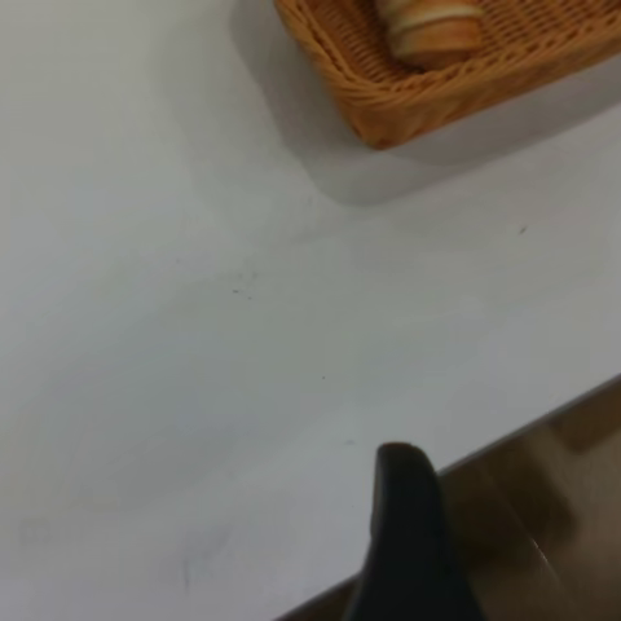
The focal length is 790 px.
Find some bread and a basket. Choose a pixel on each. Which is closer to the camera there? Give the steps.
Bread: pixel (430, 26), depth ≈ 50.0 cm
Basket: pixel (453, 97), depth ≈ 44.5 cm
Compare the depths: 44.5 < 50.0
Closer to the camera: basket
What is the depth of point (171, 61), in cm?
55.2
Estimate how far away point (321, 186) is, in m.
0.50
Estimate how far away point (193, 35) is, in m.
0.56
